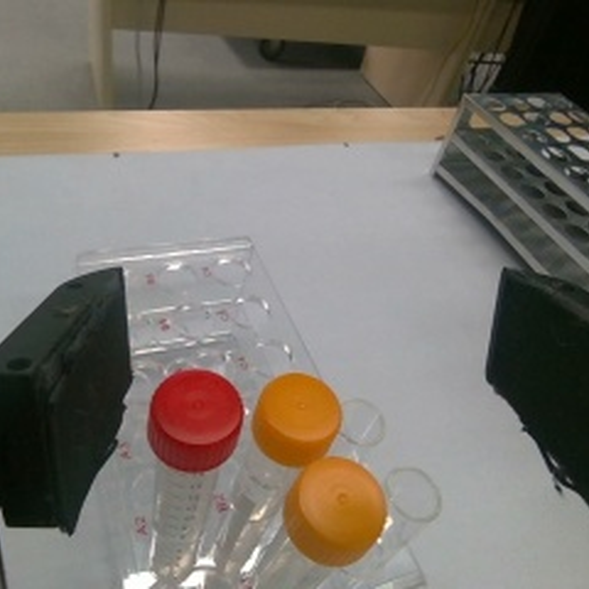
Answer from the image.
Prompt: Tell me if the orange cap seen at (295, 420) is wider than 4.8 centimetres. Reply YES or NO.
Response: NO

